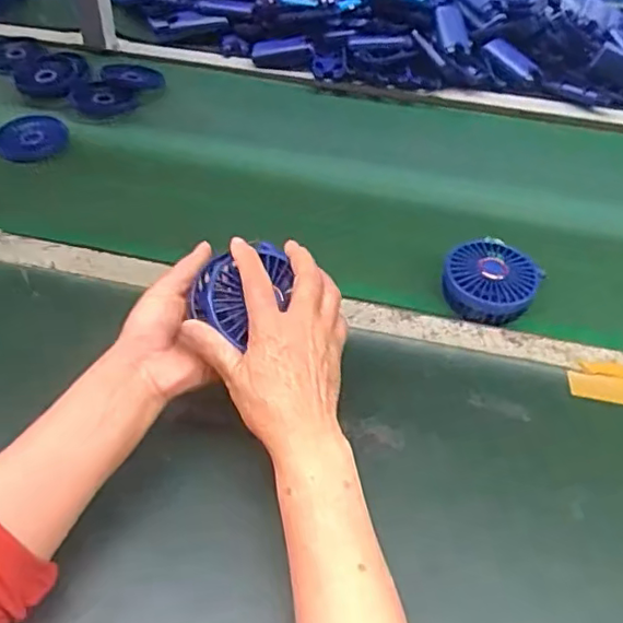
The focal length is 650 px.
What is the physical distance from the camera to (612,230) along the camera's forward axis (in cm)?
74.6

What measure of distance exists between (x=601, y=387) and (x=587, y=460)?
0.077 metres

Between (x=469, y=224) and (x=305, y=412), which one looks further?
(x=469, y=224)

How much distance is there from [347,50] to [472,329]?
50.1 cm

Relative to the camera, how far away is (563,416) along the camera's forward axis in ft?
1.870

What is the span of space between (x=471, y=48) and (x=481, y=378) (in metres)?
0.567

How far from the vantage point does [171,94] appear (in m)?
0.895

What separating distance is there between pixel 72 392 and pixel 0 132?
0.489m

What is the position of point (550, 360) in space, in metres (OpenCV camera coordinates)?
(0.220, 0.044, 0.611)

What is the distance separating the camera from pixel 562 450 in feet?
1.812

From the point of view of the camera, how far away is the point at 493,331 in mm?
631

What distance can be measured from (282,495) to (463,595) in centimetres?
17.1

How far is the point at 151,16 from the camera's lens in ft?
3.228

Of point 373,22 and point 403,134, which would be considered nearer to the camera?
point 403,134

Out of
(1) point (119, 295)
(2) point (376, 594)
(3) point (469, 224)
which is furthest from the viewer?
(3) point (469, 224)

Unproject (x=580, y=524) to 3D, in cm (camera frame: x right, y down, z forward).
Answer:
(20.8, 16.4, 51.8)

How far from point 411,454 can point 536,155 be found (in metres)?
0.466

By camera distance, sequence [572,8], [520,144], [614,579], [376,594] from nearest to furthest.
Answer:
1. [376,594]
2. [614,579]
3. [520,144]
4. [572,8]

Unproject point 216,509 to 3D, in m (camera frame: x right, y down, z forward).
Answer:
(-0.078, 0.162, 0.537)

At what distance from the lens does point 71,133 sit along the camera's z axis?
0.812 meters

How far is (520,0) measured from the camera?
941 mm

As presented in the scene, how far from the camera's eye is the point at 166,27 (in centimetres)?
96.5

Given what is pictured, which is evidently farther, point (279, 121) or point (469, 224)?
point (279, 121)
